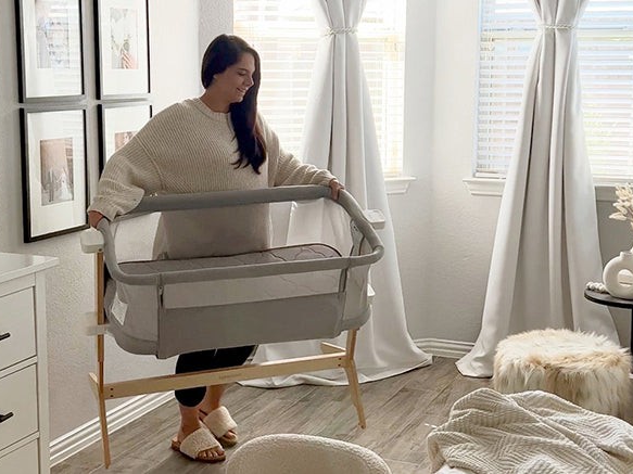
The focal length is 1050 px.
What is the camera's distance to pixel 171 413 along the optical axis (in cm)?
398

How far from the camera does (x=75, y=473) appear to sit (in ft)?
11.0

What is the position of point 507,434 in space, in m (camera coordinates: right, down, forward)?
(0.41, 0.42, 2.26)

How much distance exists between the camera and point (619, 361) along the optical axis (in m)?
3.30

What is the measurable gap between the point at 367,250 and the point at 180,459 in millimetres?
937

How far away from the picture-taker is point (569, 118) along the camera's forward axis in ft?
13.8

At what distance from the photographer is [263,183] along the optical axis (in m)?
3.47

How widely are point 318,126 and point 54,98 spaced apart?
48.4 inches

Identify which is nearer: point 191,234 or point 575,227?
point 191,234

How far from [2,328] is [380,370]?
223 cm

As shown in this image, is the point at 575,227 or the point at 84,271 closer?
the point at 84,271

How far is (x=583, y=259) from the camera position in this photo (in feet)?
13.9

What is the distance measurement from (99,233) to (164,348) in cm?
38

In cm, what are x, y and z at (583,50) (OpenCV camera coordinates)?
(111, -77, 435)

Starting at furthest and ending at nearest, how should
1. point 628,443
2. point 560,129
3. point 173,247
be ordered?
point 560,129 → point 173,247 → point 628,443

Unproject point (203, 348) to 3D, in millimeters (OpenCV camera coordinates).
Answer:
(-330, 327, 3087)

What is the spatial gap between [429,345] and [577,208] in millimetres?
974

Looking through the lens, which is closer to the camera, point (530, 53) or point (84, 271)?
point (84, 271)

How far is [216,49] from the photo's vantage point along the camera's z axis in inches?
132

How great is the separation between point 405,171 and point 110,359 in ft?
5.28

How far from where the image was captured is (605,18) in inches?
169

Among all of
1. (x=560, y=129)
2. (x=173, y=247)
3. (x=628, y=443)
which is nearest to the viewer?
(x=628, y=443)

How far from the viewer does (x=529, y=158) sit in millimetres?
4266
